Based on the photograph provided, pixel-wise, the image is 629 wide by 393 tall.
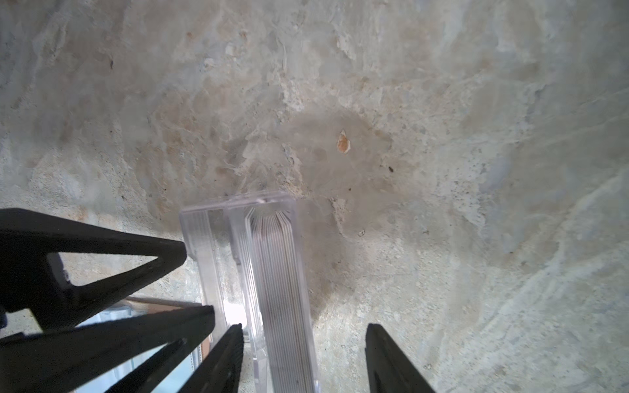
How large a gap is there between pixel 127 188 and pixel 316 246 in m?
0.157

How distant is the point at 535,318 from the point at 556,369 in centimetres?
3.3

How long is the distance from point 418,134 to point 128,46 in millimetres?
211

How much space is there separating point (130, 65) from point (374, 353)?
230 mm

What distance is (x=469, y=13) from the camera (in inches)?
4.79

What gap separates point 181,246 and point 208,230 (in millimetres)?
23

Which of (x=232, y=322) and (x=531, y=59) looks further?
(x=232, y=322)

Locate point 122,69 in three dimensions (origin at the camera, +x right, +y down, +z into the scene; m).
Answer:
(-0.136, -0.097, 0.165)

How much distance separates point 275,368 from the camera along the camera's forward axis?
0.111m

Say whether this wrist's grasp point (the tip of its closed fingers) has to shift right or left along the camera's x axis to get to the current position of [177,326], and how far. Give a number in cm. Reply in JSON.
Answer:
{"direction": "left", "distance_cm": 5.8}

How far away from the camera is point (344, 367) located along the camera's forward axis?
16.2cm

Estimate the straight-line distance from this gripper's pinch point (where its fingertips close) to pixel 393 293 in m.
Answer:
0.079

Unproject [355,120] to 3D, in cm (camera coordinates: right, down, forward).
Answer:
(3.2, -5.2, 13.9)

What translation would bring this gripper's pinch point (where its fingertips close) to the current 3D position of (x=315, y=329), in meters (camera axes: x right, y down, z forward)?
(0.007, 0.032, 0.067)

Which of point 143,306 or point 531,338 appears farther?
point 143,306

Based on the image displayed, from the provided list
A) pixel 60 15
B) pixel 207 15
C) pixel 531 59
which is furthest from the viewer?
pixel 60 15

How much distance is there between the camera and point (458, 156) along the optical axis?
0.130 m

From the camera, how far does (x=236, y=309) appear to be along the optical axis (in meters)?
0.170

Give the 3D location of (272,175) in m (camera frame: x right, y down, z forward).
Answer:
(-0.023, -0.021, 0.154)

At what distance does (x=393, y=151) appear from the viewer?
137mm

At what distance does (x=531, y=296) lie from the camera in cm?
13.2

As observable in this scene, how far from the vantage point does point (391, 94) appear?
13.4 cm

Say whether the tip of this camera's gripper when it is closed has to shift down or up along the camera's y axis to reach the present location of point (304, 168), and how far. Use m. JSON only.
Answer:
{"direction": "up", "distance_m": 0.076}

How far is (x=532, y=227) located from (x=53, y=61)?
0.355 metres

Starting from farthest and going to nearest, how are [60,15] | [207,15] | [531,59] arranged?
[60,15] > [207,15] > [531,59]

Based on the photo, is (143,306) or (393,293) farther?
(143,306)

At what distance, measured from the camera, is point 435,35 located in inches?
4.95
